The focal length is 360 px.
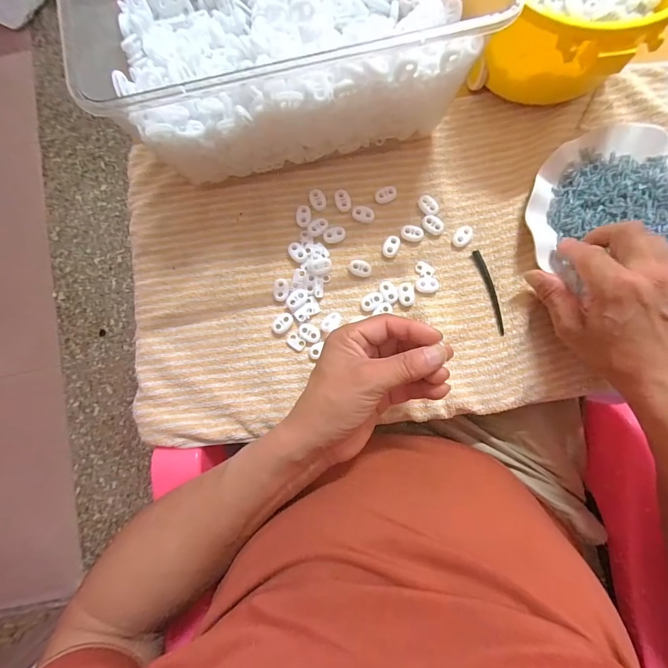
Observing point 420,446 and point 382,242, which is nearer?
point 420,446

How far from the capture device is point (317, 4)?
12.30 inches

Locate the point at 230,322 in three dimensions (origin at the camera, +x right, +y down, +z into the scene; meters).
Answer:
(-0.103, -0.012, 0.354)

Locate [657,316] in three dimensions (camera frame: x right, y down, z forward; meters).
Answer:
(0.233, -0.013, 0.256)

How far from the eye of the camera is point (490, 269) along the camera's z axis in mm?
350

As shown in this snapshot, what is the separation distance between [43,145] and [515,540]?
1.342 m

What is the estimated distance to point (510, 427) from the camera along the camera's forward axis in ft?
1.233

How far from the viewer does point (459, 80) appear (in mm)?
286

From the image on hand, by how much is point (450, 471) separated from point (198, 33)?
42.5 cm

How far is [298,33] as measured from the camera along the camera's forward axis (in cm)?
28.7

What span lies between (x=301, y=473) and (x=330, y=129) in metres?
0.289

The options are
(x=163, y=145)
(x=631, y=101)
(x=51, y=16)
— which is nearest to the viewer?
(x=163, y=145)

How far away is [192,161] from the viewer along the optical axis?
32.2 cm

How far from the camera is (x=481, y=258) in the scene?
0.352m

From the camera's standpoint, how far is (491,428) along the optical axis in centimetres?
37.9

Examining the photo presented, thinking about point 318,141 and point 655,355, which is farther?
point 318,141

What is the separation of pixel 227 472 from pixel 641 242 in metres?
0.360

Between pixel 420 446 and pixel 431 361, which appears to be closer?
pixel 431 361

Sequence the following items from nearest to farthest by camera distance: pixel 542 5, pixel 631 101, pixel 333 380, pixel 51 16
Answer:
pixel 333 380 < pixel 542 5 < pixel 631 101 < pixel 51 16

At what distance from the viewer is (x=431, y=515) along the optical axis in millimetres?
257

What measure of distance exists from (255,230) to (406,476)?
0.897ft

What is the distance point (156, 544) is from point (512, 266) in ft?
1.282

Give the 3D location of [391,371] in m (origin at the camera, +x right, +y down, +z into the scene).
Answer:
(0.040, 0.027, 0.249)
